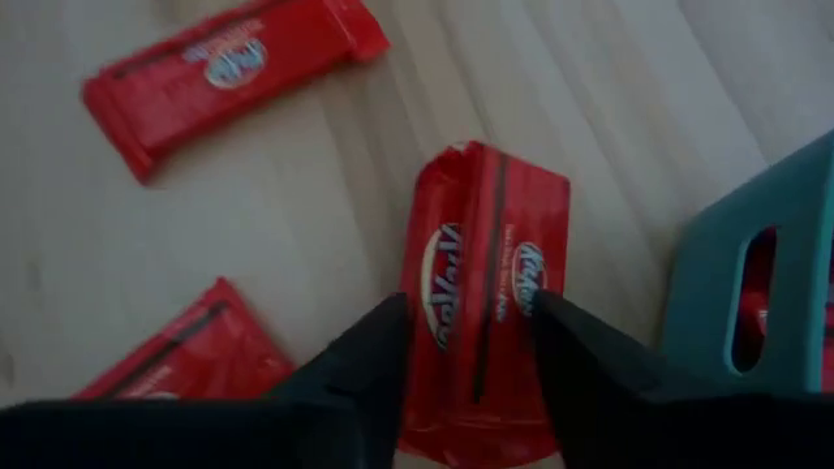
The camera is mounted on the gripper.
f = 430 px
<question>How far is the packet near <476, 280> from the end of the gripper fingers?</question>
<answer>Roughly 1.4 cm</answer>
